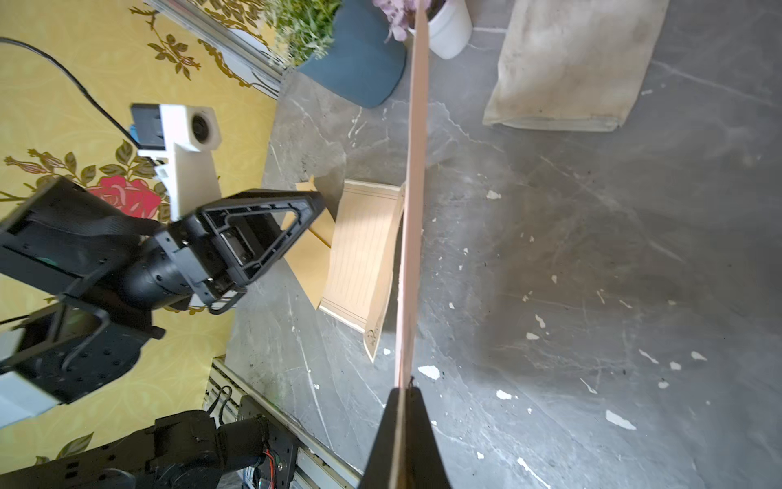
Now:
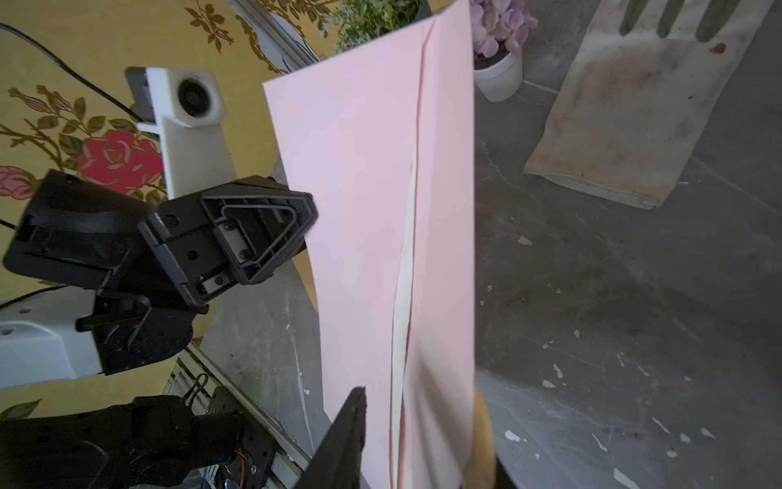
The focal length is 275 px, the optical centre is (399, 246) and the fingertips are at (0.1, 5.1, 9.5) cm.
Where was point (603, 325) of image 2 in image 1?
[579, 264]
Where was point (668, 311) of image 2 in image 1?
[645, 235]
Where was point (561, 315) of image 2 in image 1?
[537, 263]
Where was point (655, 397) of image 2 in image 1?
[640, 328]
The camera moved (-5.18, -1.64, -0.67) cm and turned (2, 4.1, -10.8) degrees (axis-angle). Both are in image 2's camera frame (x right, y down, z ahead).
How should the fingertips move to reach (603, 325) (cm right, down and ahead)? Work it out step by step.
In image 1: (579, 264)
Lens distortion: small
Corrected for the turn = (579, 264) rotated by (-2, -4.1, 10.8) degrees = (546, 303)
Shift in x = 546 - 603 = -57 px
Pixels from centre = 546 - 399 = 147 px
Depth = (focal length * move right - pixels from centre * move ahead) / shift = (275 * (-5.18) - 147 * (-0.67)) / (-57) = (-1424.5 - (-98.49)) / (-57) = -1326.01 / (-57) = 23.3 cm
Right of the camera ~ 17.3 cm
Down from the camera ~ 6.2 cm
From the fingertips = (right, down, depth) - fingertips = (17.3, 6.2, 23.3) - (0.1, 5.1, 9.5) = (17.2, 1.1, 13.8) cm
If I closed now, would that point be between the fingertips? no
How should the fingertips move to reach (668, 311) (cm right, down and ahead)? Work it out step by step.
In image 1: (645, 235)
Lens distortion: small
Corrected for the turn = (645, 235) rotated by (-2, -4.1, 10.8) degrees = (609, 287)
Shift in x = 609 - 668 = -59 px
Pixels from centre = 609 - 399 = 210 px
Depth = (focal length * move right - pixels from centre * move ahead) / shift = (275 * (-5.18) - 210 * (-0.67)) / (-59) = (-1424.5 - (-140.7)) / (-59) = -1283.8 / (-59) = 21.8 cm
Right of the camera ~ 21.4 cm
Down from the camera ~ 4.8 cm
From the fingertips = (right, down, depth) - fingertips = (21.4, 4.8, 21.8) - (0.1, 5.1, 9.5) = (21.3, -0.3, 12.3) cm
If I closed now, would that point be between the fingertips? no
